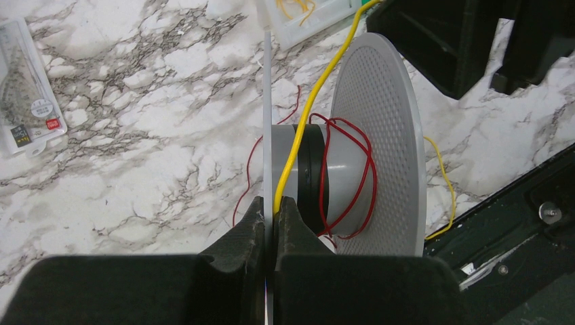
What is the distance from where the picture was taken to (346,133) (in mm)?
184

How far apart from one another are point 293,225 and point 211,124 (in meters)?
0.307

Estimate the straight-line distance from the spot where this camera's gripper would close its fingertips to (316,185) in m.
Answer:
0.033

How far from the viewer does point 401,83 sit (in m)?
0.135

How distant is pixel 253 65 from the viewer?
0.393 meters

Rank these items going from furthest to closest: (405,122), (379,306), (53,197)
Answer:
(53,197) > (405,122) > (379,306)

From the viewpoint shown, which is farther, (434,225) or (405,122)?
(434,225)

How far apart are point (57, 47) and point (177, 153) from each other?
0.712 feet

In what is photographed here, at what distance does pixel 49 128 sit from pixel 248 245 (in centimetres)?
40.8

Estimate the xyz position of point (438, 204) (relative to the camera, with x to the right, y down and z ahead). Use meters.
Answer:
(0.193, 0.050, 0.380)

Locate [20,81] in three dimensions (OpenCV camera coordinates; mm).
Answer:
(-347, -109, 373)

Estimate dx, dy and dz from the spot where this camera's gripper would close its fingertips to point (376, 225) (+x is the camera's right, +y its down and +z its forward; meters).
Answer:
(0.054, 0.013, 0.009)

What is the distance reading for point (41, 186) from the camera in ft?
1.189

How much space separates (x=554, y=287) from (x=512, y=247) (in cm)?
6.9

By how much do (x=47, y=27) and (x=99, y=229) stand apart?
0.279 m

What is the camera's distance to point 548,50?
111 mm

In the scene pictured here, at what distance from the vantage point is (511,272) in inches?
14.59

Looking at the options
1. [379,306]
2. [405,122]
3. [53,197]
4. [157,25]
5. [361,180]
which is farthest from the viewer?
[157,25]

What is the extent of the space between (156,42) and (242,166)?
206 millimetres

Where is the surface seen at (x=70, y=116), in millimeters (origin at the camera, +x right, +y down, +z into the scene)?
(-283, -63, 374)

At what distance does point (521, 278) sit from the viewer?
0.370 metres

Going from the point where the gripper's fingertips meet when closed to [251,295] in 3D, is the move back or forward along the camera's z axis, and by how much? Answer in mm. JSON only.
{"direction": "back", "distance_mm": 93}

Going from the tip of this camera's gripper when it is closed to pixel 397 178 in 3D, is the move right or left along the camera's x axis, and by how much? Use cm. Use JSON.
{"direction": "right", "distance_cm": 5.8}

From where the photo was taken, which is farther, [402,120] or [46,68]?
[46,68]

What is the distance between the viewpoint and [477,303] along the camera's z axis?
365 mm

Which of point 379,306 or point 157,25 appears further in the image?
point 157,25

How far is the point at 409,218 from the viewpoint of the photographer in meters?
0.127
